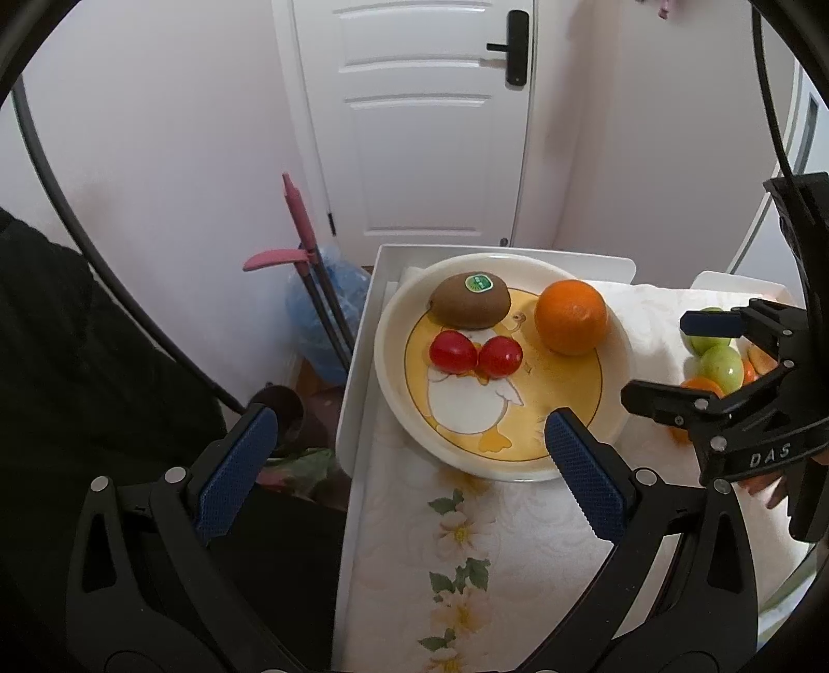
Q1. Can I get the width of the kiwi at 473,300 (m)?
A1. 0.044m

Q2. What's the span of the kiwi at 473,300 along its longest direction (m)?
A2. 0.064m

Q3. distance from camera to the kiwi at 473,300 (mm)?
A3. 235mm

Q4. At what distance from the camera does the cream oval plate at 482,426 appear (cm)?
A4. 20.3cm

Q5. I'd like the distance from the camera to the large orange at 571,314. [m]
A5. 0.210m

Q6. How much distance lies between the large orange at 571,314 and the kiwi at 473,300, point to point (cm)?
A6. 7.4cm

